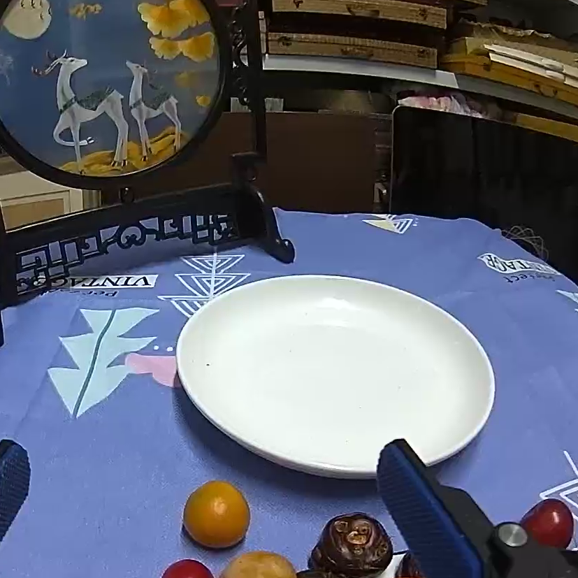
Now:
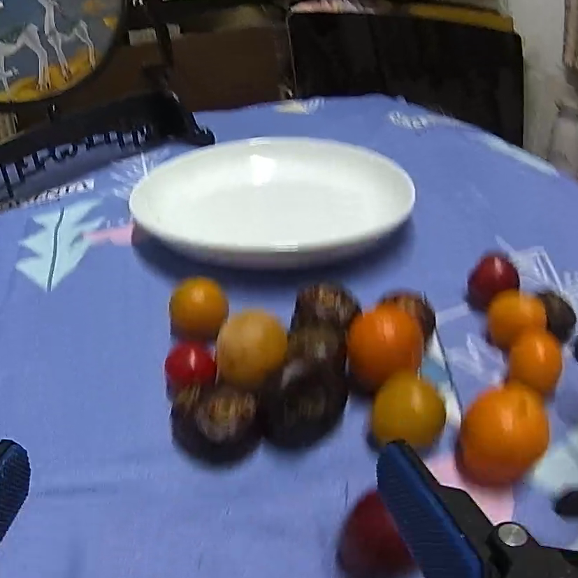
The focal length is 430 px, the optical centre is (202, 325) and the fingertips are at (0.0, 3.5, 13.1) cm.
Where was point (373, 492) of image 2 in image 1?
out of view
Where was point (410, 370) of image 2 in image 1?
out of view
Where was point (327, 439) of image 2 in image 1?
out of view
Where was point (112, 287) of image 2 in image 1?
[138, 441]
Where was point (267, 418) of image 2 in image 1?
out of view
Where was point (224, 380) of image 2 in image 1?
out of view
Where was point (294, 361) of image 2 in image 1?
out of view
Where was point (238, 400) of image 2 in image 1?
out of view
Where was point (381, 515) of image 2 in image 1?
out of view
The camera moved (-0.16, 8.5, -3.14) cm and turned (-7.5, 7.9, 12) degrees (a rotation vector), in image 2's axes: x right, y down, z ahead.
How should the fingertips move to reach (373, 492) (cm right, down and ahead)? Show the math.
In image 1: out of view, so can't triangulate
Depth by eye ≈ 14.8 cm
Right of the camera ≈ 6.6 cm
Down from the camera ≈ 6.5 cm
From the fingertips = (right, down, depth) - fingertips = (6.6, 6.5, 14.8) - (0.0, 3.5, 13.1) = (6.6, 3.0, 1.7) cm
Between the fingers? no
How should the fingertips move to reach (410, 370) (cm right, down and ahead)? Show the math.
In image 1: out of view, so can't triangulate
Depth by eye ≈ 19.8 cm
Right of the camera ≈ 10.5 cm
Down from the camera ≈ 2.3 cm
From the fingertips = (right, down, depth) - fingertips = (10.5, 2.3, 19.8) - (0.0, 3.5, 13.1) = (10.5, -1.2, 6.7) cm
Between the fingers? no
